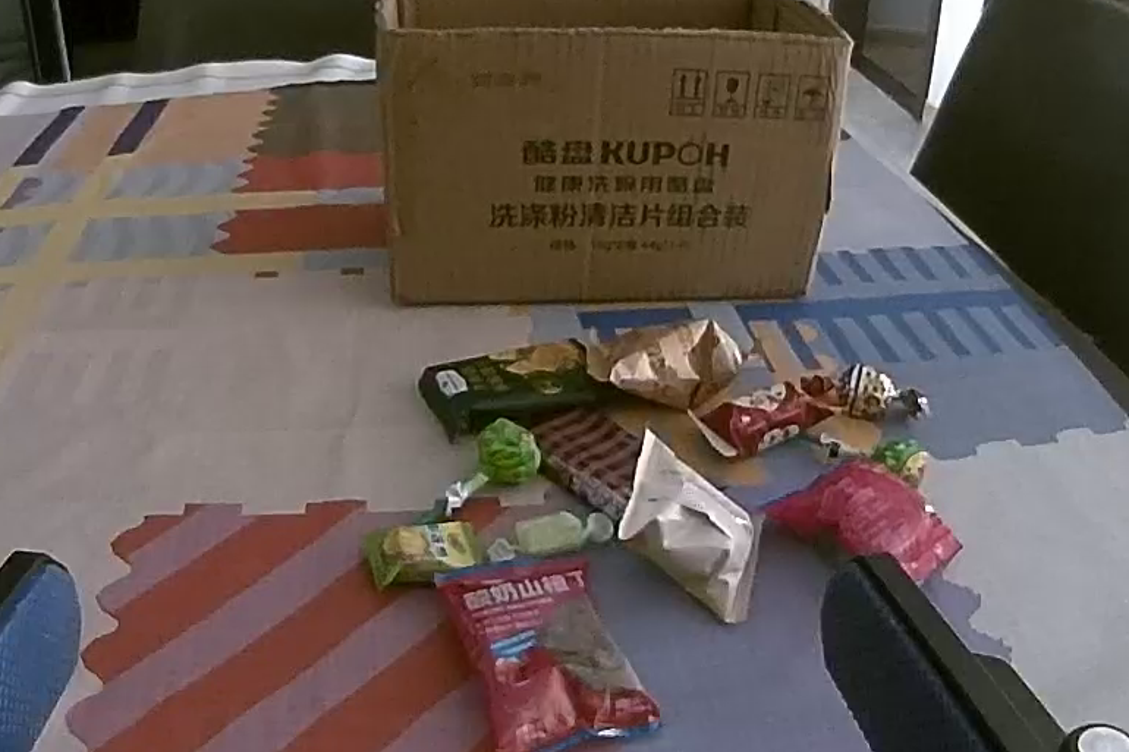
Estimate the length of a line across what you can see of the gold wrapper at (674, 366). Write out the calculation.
Real size: about 6.4 cm
Edge pixels: (598, 379), (743, 356)
Size in the image = sqrt((743 - 598)^2 + (379 - 356)^2) = 147 px
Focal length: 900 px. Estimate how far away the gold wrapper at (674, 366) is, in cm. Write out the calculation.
Depth = focal length * real size / size in the image = 900 * 6.4 / 147 = 39.2 cm
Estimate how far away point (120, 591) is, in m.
0.318
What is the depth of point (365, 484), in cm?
36.9
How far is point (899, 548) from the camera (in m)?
0.292
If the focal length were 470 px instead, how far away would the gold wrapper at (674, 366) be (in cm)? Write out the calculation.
Depth = focal length * real size / size in the image = 470 * 6.4 / 147 = 20.5 cm
